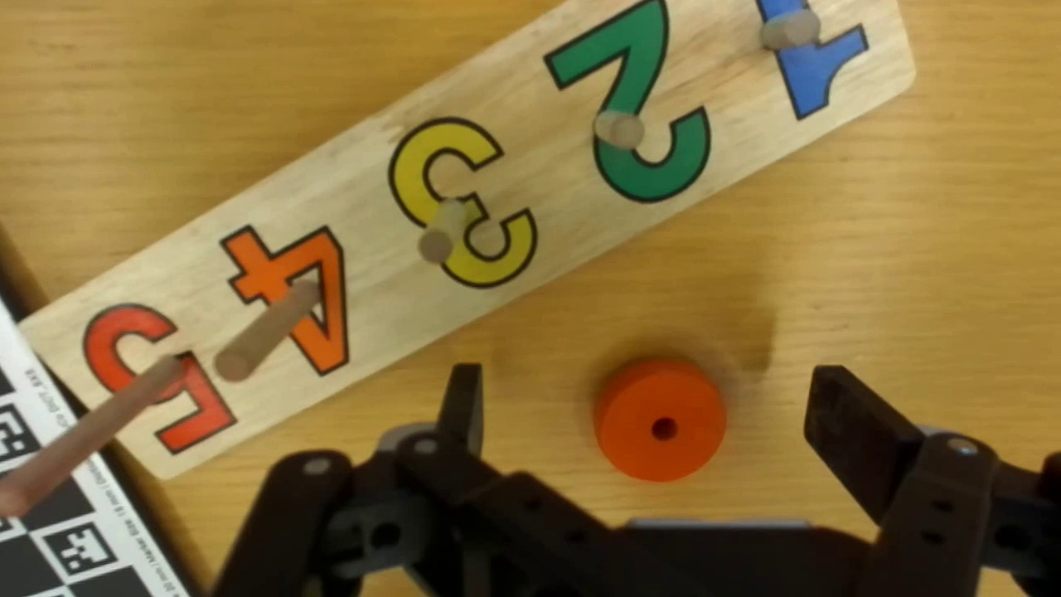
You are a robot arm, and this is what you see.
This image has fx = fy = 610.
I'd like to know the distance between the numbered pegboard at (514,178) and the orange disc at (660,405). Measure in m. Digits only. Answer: 0.07
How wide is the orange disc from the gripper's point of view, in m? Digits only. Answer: 0.04
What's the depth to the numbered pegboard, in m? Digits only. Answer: 0.14
